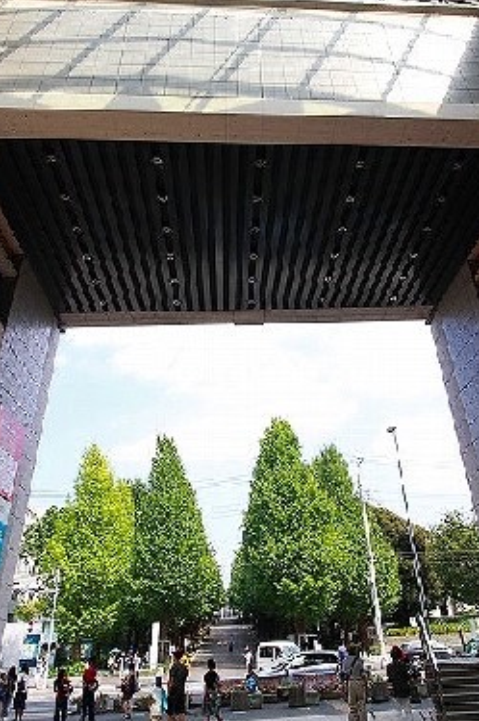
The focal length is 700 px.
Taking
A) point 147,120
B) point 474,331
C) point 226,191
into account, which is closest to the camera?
point 147,120

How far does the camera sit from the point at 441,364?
2503cm

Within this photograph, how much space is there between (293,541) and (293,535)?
0.39 m

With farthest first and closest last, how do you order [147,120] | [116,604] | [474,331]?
[116,604], [474,331], [147,120]

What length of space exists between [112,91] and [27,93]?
6.16 feet

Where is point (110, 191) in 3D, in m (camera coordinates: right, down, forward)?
(-3.41, -4.51, 18.33)

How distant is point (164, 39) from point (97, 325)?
12249 mm

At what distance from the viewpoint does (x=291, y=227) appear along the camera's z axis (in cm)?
2005

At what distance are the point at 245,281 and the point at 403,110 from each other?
941cm

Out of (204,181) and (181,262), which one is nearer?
(204,181)

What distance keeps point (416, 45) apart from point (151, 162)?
24.4 ft

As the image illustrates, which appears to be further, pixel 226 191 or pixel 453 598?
pixel 453 598

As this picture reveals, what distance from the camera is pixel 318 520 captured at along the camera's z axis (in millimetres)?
46782

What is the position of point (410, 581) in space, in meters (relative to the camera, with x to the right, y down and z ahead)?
(14.56, 18.58, 60.20)

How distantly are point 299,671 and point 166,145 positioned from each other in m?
21.1

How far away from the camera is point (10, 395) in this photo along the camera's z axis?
68.0ft

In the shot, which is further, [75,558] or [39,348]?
[75,558]

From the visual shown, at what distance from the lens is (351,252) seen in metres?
21.6

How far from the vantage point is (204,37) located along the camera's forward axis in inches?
663

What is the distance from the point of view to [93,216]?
63.4ft

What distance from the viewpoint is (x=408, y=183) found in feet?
59.2

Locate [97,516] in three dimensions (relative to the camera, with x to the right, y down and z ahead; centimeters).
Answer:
(-968, 1052, 4937)

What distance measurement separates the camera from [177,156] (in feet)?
55.7
